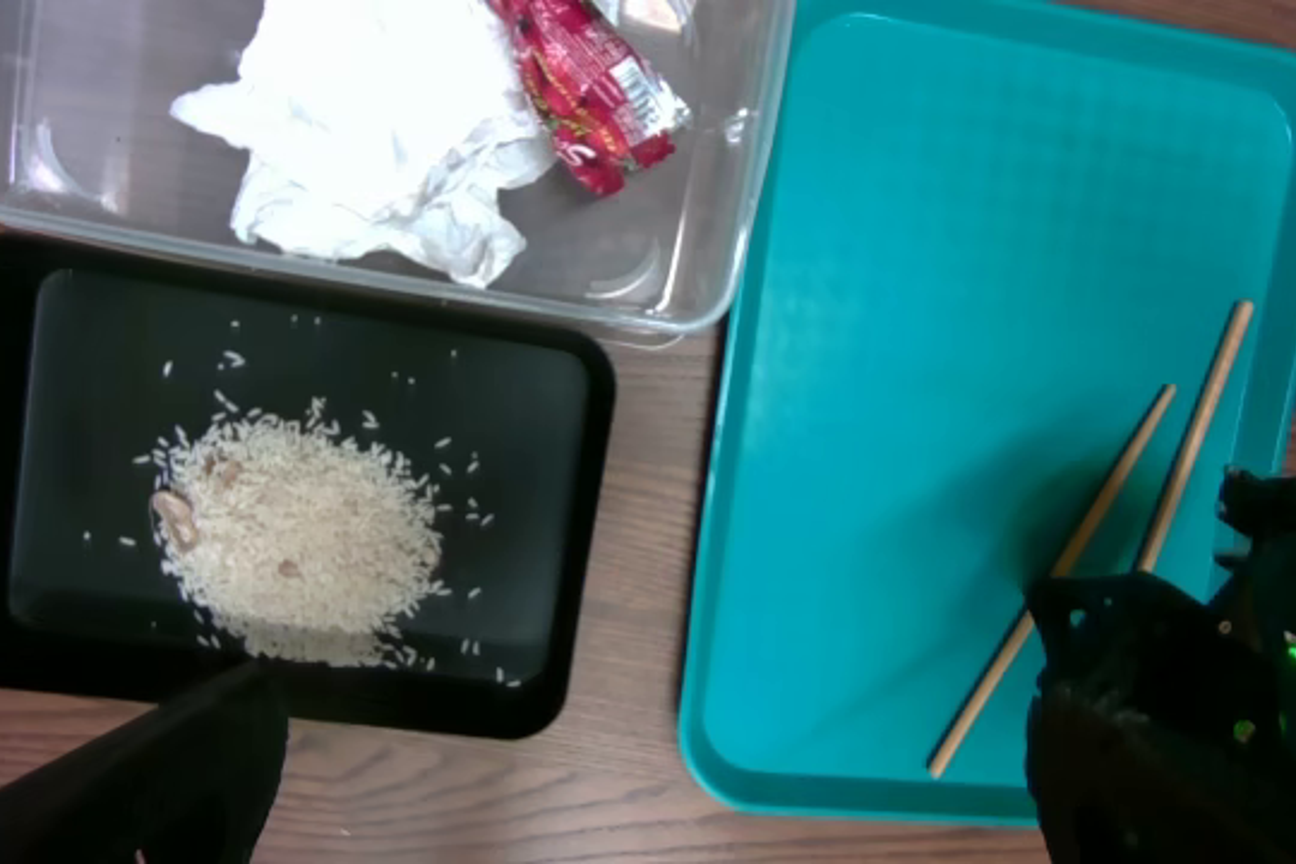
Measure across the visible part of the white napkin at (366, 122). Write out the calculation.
True span ≈ 15.3 cm
Endpoints: (196, 92), (553, 157)
Span in pixels = √((553 − 196)² + (157 − 92)²) = 363 px
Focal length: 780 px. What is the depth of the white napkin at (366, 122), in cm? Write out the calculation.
Distance = focal length × true span / span in pixels = 780 × 15.3 / 363 = 32.9 cm
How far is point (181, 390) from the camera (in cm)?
35.5
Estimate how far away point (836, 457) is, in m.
0.40
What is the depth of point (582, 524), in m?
0.38
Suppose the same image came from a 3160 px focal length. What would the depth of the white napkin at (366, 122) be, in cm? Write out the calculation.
Distance = focal length × true span / span in pixels = 3160 × 15.3 / 363 = 133.2 cm
